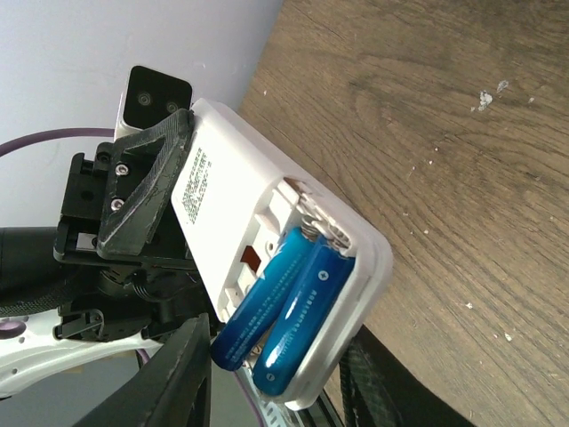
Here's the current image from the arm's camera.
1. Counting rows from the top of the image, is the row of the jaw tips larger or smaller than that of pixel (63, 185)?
Larger
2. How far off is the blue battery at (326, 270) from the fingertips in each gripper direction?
Right by 0.8 centimetres / up by 2.8 centimetres / back by 0.8 centimetres
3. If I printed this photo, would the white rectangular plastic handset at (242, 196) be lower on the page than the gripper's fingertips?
No
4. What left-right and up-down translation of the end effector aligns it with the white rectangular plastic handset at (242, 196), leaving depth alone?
Left by 1.4 centimetres / up by 3.2 centimetres
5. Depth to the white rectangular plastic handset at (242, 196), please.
About 10.5 centimetres
